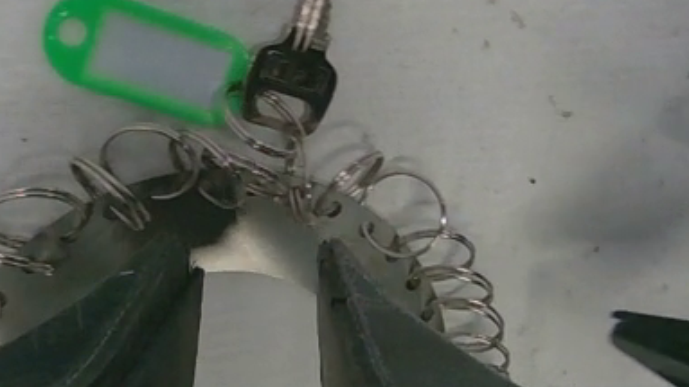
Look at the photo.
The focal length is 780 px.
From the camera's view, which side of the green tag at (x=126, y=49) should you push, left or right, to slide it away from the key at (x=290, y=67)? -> right
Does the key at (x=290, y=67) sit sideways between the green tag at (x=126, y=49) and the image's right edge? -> yes
